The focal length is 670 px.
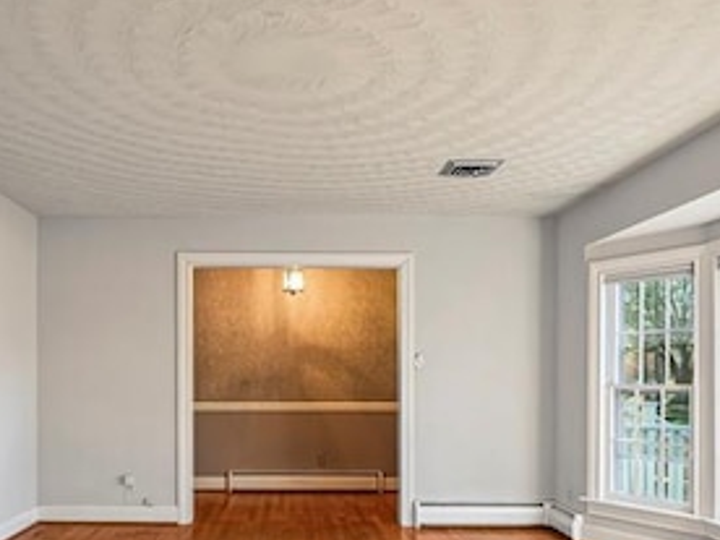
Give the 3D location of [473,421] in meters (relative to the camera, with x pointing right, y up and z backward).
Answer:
(0.93, -1.32, -5.72)

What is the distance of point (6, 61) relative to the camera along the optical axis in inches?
111

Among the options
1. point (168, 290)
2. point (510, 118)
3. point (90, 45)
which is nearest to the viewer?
point (90, 45)

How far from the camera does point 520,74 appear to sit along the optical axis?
3.22 m

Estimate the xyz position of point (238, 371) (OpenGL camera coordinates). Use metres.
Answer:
(-1.48, -1.24, -7.77)

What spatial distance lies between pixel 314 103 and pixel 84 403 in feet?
11.3

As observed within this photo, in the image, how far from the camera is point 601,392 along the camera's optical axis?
5.26m

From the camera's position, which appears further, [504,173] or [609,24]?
[504,173]

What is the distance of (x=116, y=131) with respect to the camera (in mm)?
3639

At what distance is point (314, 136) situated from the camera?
3889 mm

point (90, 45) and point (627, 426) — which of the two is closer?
point (90, 45)

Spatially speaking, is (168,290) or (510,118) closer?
(510,118)

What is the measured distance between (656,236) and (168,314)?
370 cm

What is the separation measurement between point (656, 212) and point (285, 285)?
392cm

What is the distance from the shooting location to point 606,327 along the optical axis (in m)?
5.33

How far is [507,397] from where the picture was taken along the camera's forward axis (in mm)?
5782

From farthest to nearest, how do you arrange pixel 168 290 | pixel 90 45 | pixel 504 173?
pixel 168 290 > pixel 504 173 > pixel 90 45

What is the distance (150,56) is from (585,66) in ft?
6.00

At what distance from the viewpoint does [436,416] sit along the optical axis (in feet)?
18.6

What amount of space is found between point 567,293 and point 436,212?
1234mm

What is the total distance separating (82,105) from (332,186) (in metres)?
1.94

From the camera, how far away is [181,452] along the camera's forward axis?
5.37m

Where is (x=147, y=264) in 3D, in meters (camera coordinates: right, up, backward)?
(-1.82, 0.02, -5.57)
